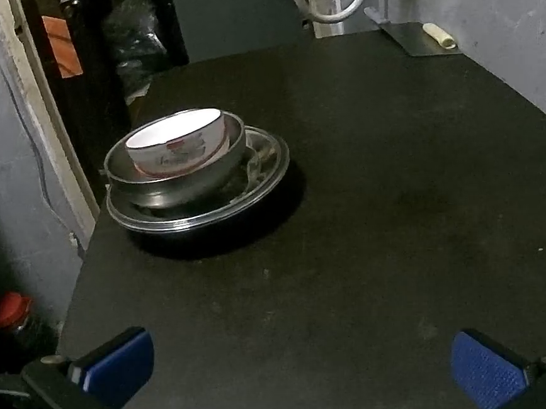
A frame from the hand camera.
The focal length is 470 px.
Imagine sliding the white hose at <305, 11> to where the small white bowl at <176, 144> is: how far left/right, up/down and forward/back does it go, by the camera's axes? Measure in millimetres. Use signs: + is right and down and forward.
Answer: (-103, +356, -515)
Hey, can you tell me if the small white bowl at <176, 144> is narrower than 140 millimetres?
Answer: Yes.
